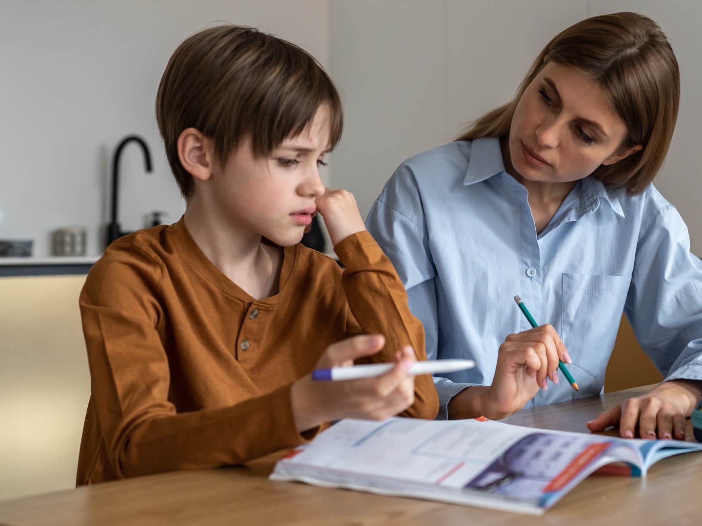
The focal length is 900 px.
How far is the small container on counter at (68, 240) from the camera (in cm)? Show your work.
Opposite edges: (49, 241), (87, 241)
Real size: about 12.2 cm
Apparent size = 87 - 49 = 38 px
Distance from the camera = focal length * real size / apparent size = 900 * 12.2 / 38 = 288.9 cm
